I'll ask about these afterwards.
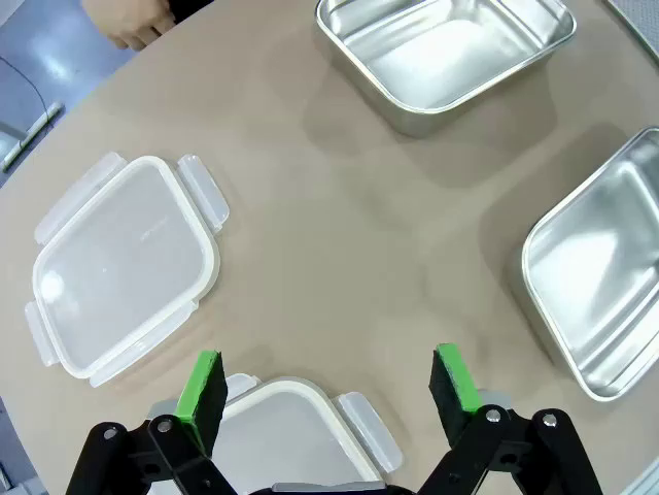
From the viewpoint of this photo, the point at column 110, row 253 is 10.6 in away.
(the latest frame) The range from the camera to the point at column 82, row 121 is 11.7 in.
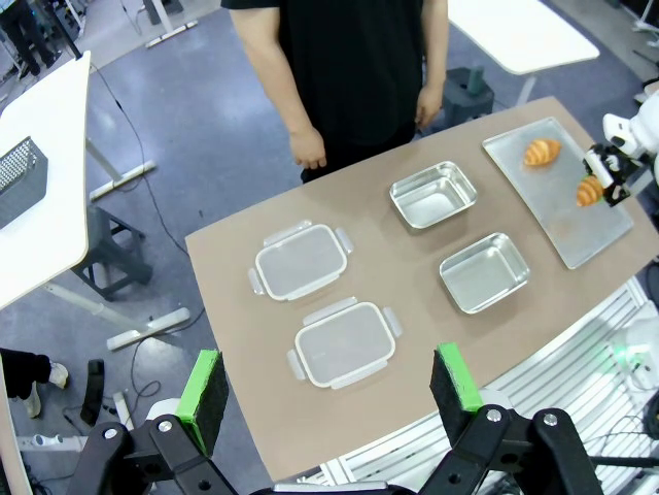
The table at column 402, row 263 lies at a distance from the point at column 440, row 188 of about 8.8 in.
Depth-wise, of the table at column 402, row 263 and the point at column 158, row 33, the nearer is the table at column 402, row 263.
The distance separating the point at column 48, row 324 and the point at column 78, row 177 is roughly 51.4 in.
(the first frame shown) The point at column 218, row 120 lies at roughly 10.9 in from the camera.
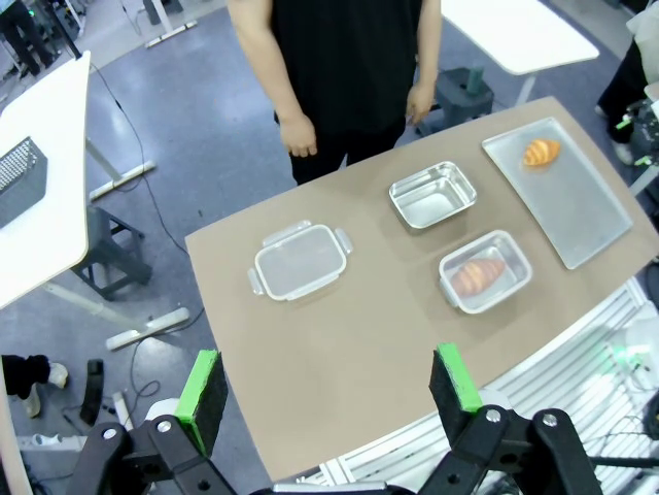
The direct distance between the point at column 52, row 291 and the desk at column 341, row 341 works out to 41.2 in.
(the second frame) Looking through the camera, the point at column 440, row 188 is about 34.5 in away.
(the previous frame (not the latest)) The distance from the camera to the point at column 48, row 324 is 68.2 in.
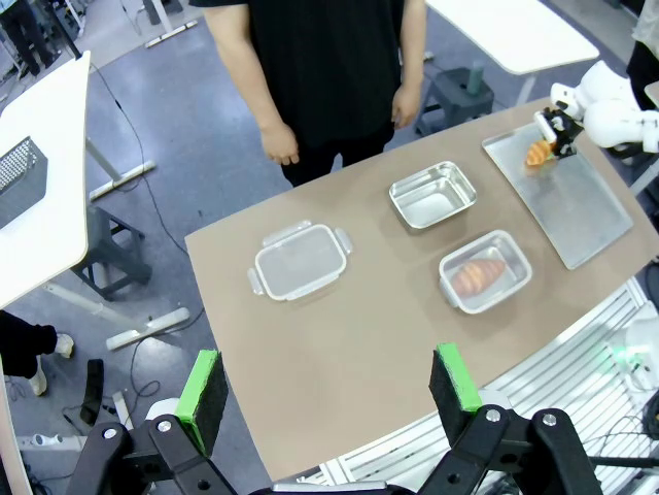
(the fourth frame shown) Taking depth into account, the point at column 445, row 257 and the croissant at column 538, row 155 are 16.9 in apart.
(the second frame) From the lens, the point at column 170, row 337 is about 66.2 in away.
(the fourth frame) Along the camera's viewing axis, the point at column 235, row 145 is 82.3 in out.
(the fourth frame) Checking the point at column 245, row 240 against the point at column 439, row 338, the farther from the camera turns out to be the point at column 245, row 240.
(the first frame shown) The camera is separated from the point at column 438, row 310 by 9.6 in.
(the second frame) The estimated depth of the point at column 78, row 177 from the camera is 39.1 in.
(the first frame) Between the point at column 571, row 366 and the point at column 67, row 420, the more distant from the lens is the point at column 67, row 420.
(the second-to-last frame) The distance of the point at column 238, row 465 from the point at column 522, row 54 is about 78.9 in.
